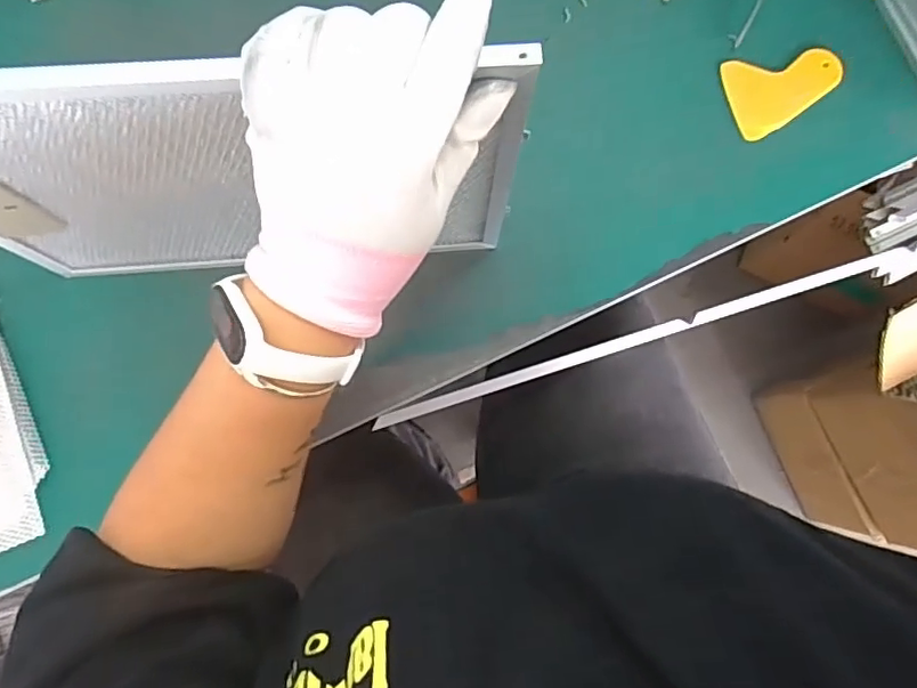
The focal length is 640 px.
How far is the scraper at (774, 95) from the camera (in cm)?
53.6
